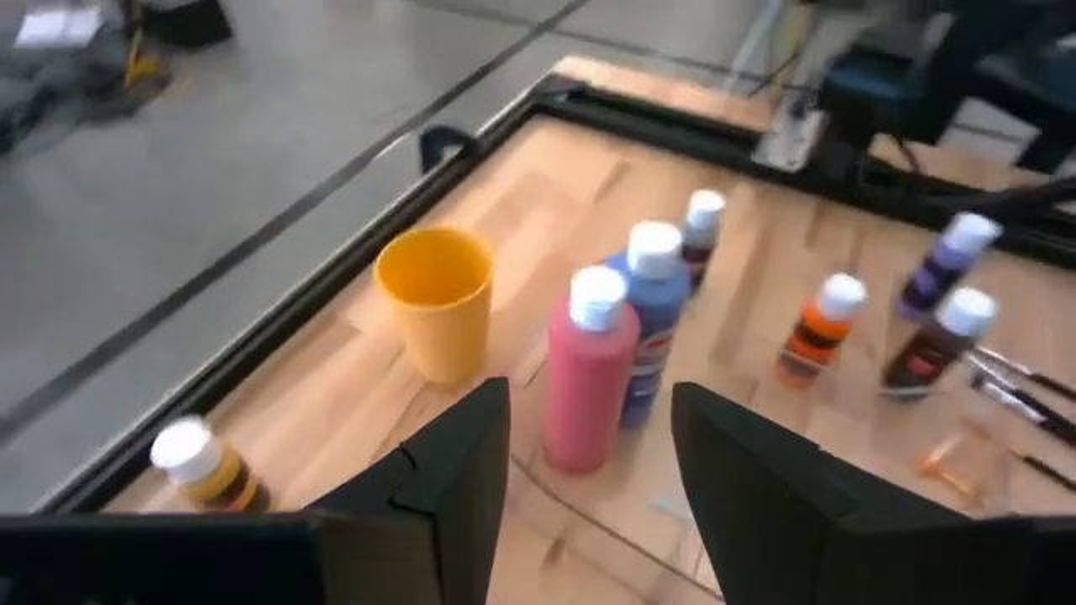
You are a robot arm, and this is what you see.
Query: Answer false or true: the blue bottle at (x=651, y=266) is to the left of the white cap at (x=185, y=452).
Result: False
Query: If the pink bottle at (x=596, y=320) were pushed sideways until it fit snugly against the white cap at (x=185, y=452), which way would it travel in the photo, left or right?
Result: Left
